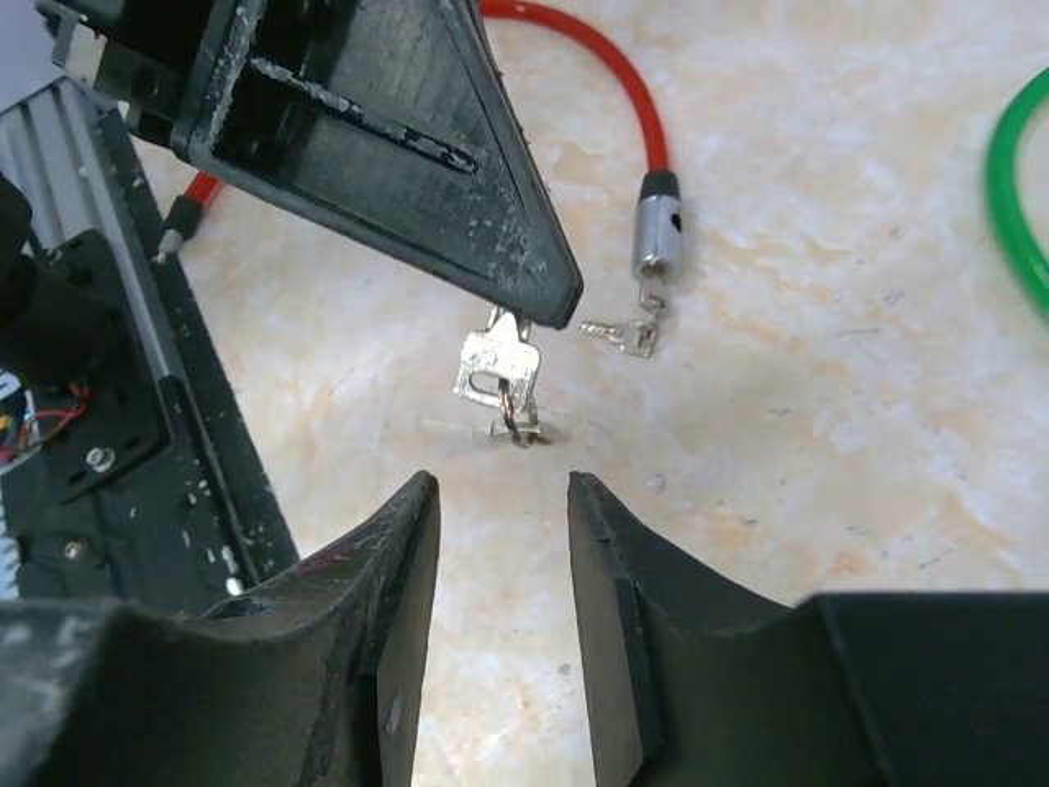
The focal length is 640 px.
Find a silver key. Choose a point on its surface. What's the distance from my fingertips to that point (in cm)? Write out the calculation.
Where the fingertips would meet: at (508, 486), depth ≈ 14.9 cm
Silver key: at (497, 353), depth ≈ 14.3 cm
Ahead = object depth − fingertip depth = 14.3 − 14.9 = -0.6 cm
Right of the fingertips ≈ -0.2 cm
Down from the fingertips ≈ -3.0 cm
Total distance = √(ahead² + right² + down²) = √((-0.6)² + (-0.2)² + (-3.0)²) = 3.1 cm
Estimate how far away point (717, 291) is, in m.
0.327
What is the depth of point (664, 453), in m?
0.299
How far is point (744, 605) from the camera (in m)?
0.074
